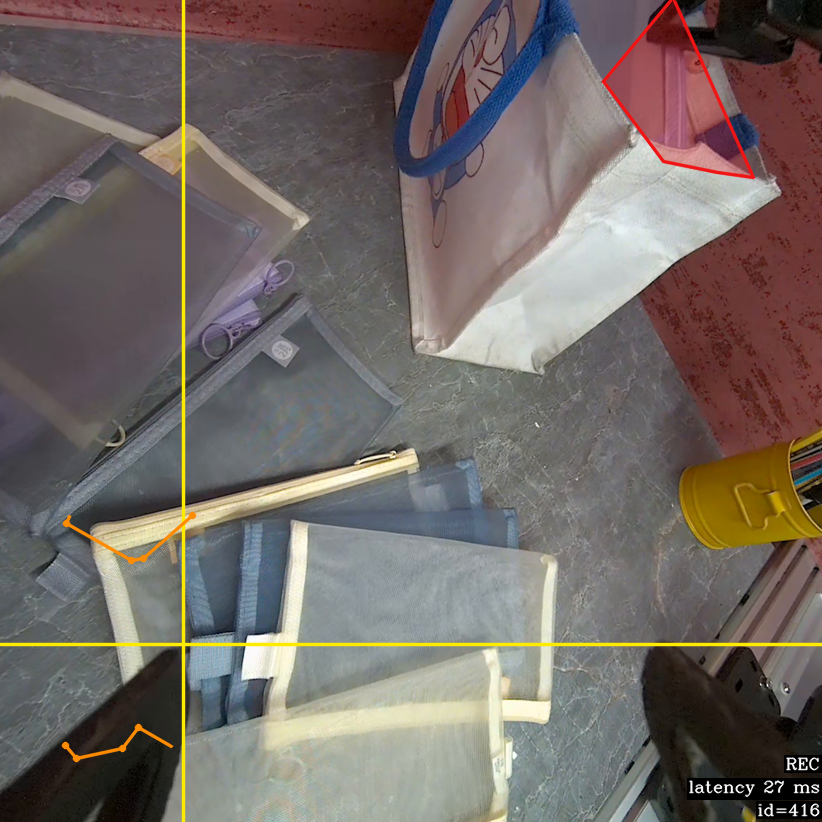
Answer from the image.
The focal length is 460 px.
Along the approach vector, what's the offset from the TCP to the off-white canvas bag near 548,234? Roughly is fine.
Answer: about 25 centimetres
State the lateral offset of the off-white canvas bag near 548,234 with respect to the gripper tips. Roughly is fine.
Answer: 8 centimetres right
